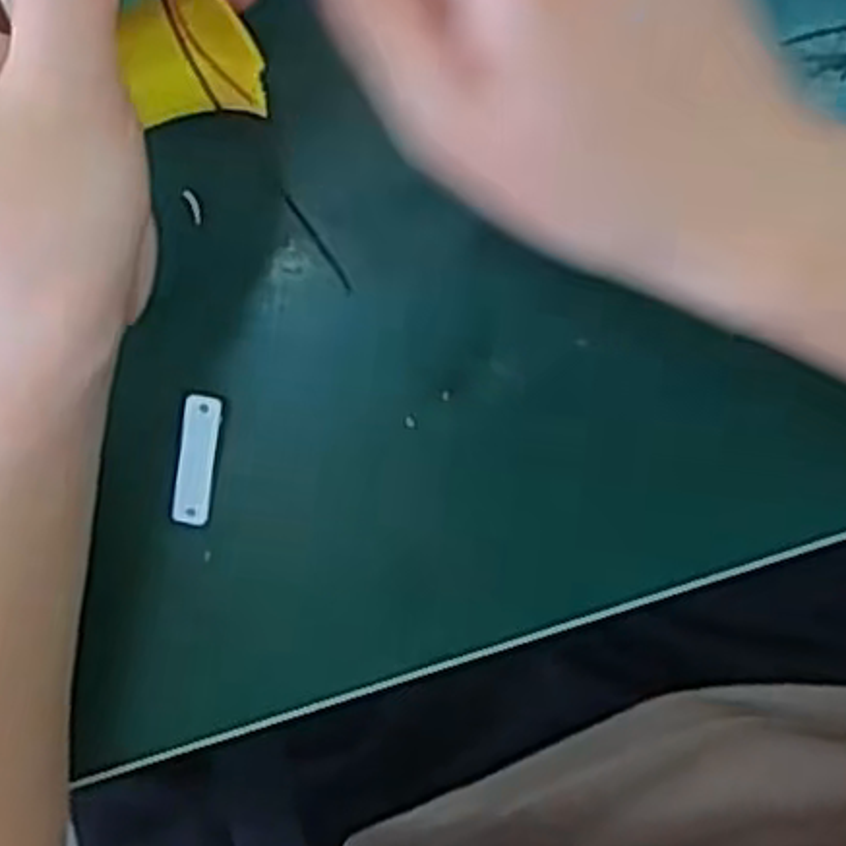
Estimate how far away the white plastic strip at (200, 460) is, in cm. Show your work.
Opposite edges: (205, 394), (188, 528)
Real span ≈ 3.8 cm
Span in the image = √((205 − 188)² + (528 − 394)²) = 135 px
Focal length ≈ 1260 px
Distance = focal length × real span ÷ span in the image = 1260 × 3.8 ÷ 135 = 35.5 cm
